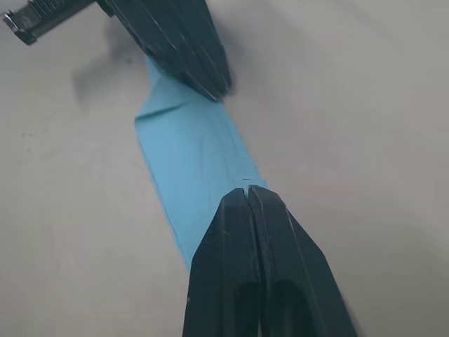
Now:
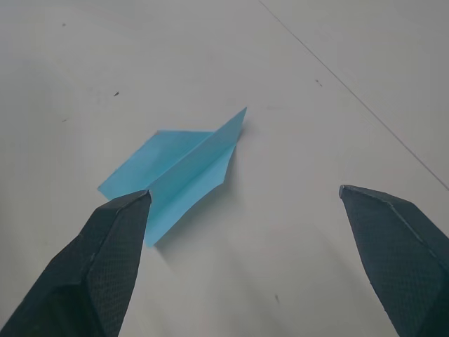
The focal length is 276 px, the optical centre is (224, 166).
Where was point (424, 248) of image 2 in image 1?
on the gripper
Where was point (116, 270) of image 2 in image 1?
on the gripper
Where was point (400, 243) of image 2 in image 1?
on the gripper
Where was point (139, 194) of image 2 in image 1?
on the gripper
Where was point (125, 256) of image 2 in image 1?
on the gripper
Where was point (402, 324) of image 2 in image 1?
on the gripper
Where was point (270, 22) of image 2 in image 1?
out of view
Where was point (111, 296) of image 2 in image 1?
on the gripper
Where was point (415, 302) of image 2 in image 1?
on the gripper
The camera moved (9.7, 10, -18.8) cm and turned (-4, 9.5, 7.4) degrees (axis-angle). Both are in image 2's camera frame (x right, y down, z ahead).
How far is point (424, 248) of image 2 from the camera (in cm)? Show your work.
In image 1: it moves with the camera, so can't triangulate
Depth by eye ~ 6.1 cm
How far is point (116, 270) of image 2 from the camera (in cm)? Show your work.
In image 1: it moves with the camera, so can't triangulate
Depth by eye ~ 6.8 cm
